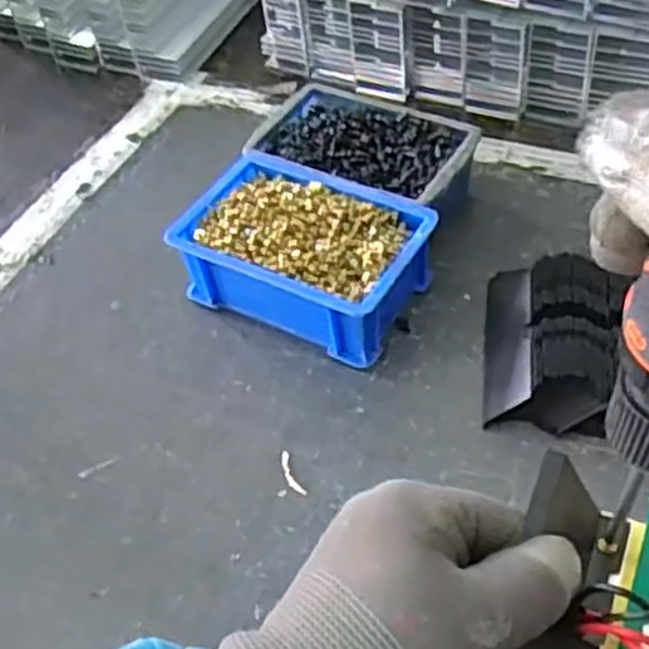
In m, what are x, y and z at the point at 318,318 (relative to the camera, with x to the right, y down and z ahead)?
(-0.004, -0.004, 0.503)

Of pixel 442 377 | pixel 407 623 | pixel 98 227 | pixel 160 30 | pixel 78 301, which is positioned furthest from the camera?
pixel 160 30

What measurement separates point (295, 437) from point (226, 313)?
11.8 cm

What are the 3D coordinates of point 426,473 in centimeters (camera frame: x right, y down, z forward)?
(5.7, 8.3, 46.5)

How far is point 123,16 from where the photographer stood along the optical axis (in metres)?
0.763

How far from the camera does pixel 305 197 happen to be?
1.800 ft

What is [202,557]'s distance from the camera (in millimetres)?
439

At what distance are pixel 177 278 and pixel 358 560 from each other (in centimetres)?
34.4

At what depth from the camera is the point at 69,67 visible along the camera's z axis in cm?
82.9

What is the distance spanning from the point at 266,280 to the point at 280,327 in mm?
48

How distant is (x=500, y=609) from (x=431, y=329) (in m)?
0.281

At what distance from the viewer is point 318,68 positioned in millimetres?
763

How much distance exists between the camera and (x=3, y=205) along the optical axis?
2.238ft

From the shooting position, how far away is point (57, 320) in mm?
565

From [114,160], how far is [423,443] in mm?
385

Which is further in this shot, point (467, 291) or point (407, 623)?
point (467, 291)

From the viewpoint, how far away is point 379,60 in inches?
27.90

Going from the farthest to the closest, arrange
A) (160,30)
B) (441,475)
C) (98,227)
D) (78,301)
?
(160,30) → (98,227) → (78,301) → (441,475)

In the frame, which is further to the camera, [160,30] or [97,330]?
[160,30]

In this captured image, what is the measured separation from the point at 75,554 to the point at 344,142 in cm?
33.2

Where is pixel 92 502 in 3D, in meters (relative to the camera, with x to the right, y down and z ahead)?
(-0.129, 0.099, 0.470)

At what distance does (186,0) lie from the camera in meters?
0.812

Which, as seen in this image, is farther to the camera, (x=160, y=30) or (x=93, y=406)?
(x=160, y=30)
